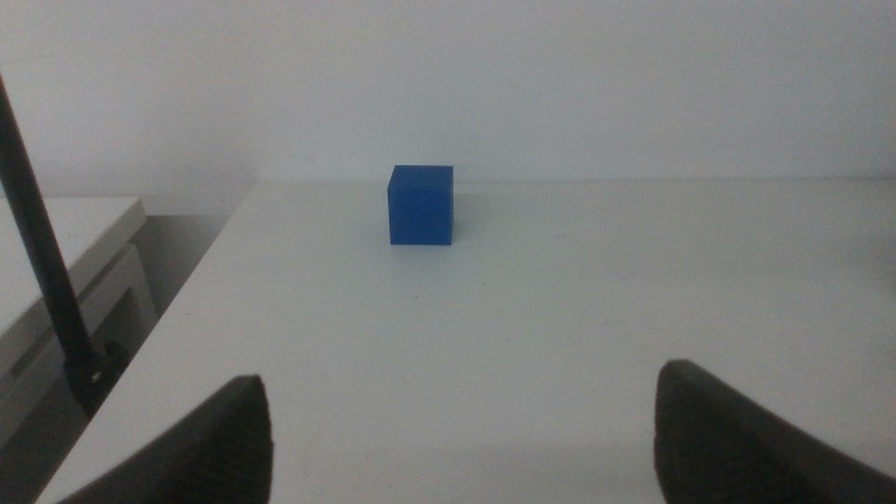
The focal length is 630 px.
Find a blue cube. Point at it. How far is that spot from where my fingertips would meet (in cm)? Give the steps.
Where the fingertips would meet: pixel (474, 407), depth ≈ 11.9 cm
Blue cube: pixel (422, 206), depth ≈ 51.2 cm
Ahead = object depth - fingertip depth = 51.2 - 11.9 = 39.3 cm
Right of the fingertips ≈ -3.0 cm
Down from the fingertips ≈ -6.8 cm
Distance = √(ahead² + right² + down²) = √(39.3² + (-3.0)² + (-6.8)²) = 40.0 cm
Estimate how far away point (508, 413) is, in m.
0.358
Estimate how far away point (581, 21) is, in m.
0.575
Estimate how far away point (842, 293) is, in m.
0.456
